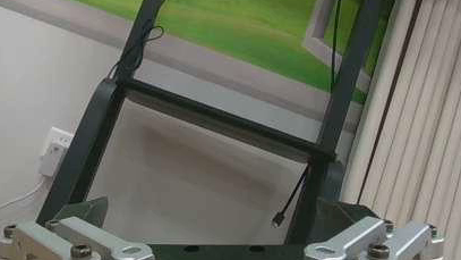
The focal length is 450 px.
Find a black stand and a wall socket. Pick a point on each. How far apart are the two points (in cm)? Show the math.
Black stand: at (73, 183), depth ≈ 90.0 cm
Wall socket: at (57, 143), depth ≈ 116.9 cm
Gap across the image ≈ 12.7 cm
Depth gap = 116.9 - 90.0 = 26.9 cm
Total distance = √(gap across the image² + depth gap²) = √(12.7² + 26.9²) = 29.7 cm
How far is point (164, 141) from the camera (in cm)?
119.5
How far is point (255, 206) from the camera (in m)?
1.189
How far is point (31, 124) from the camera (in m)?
1.181
